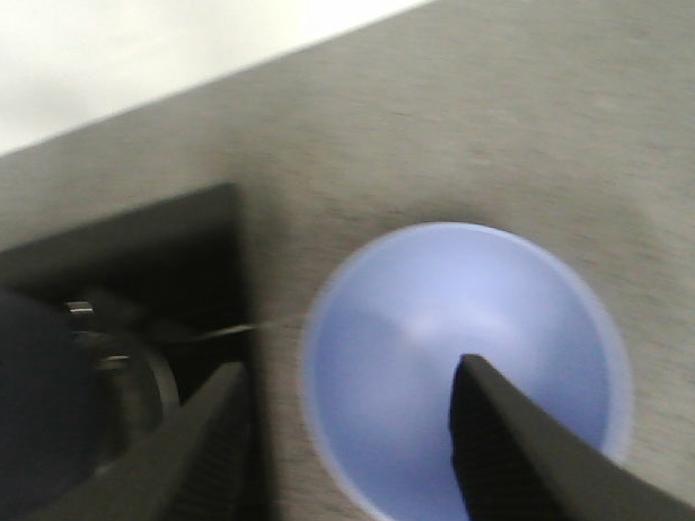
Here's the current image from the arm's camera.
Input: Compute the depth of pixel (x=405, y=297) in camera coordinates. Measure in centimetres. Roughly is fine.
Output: Depth: 33 cm.
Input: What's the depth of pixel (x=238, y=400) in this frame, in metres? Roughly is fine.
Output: 0.10 m from the camera.
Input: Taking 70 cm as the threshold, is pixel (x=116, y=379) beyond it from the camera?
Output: no
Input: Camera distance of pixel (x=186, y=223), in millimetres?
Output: About 425 mm.
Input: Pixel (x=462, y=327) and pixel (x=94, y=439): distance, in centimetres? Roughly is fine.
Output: Around 24 cm.
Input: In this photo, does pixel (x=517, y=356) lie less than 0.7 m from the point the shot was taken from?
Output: yes
